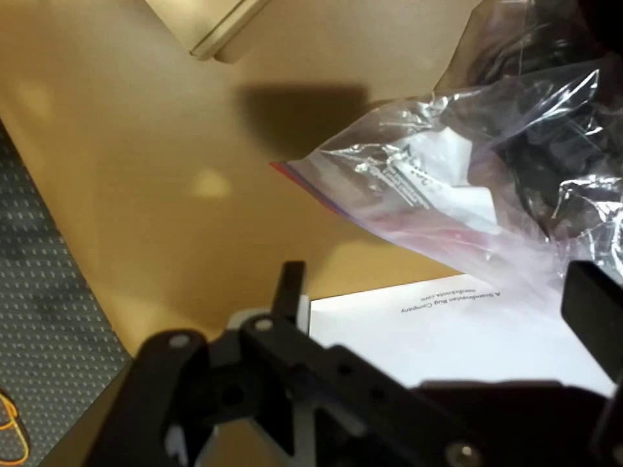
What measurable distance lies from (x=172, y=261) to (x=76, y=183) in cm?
10.1

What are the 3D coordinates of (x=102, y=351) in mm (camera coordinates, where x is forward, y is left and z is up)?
(1137, 476, -271)

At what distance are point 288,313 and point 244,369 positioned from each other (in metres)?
0.02

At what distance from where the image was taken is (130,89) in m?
0.37

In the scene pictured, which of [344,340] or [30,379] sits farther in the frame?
[30,379]

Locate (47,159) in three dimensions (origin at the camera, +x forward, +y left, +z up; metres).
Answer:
(0.410, 0.215, 0.061)

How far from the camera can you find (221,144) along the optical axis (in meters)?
0.37

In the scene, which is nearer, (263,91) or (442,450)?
(442,450)

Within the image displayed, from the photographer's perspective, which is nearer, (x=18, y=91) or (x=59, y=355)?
(x=18, y=91)

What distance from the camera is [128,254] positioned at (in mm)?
437

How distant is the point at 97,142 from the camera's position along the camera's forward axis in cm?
39.2

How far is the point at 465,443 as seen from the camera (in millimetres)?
69

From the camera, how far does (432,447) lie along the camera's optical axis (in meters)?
0.07

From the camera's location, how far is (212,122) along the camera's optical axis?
36.5 centimetres

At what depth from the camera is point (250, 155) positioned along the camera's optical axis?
37.1 cm

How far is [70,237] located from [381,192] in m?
0.31

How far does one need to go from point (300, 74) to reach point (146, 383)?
0.921ft
